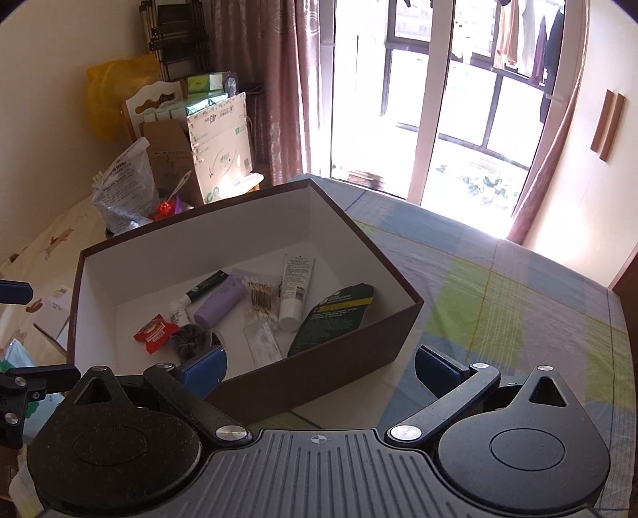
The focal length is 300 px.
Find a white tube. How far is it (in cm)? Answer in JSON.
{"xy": [298, 267], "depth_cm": 43.7}
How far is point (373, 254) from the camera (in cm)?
31.7
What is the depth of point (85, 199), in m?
1.171
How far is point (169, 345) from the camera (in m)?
0.346
